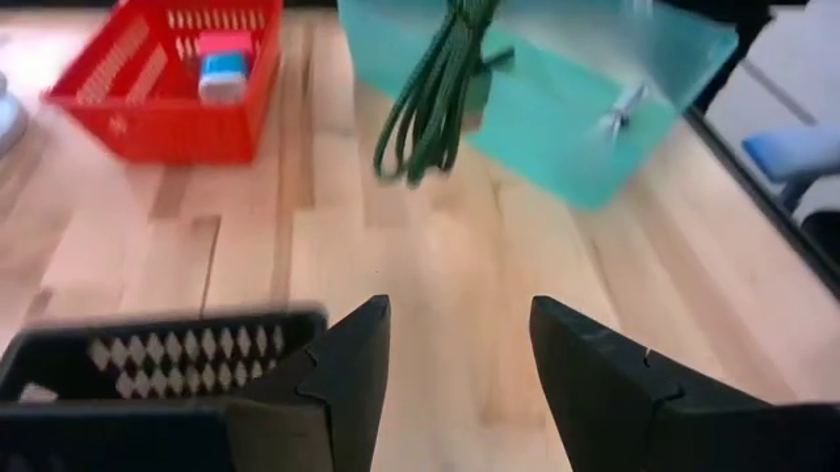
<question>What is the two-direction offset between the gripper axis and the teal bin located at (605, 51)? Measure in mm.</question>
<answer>right by 152 / up by 85</answer>
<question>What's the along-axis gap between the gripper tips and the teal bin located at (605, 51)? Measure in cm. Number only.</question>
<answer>31.7</answer>
